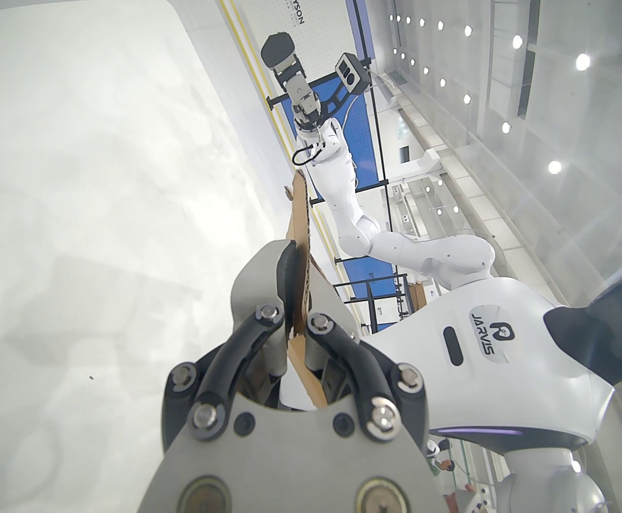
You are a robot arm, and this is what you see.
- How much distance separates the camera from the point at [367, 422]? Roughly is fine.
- 6cm
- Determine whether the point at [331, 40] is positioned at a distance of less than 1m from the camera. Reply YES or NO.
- NO
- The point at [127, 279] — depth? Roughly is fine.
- 28cm
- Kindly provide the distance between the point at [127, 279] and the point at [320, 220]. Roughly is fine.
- 380cm
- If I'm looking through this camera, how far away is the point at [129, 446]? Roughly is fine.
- 24cm
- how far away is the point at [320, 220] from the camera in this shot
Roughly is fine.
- 397cm
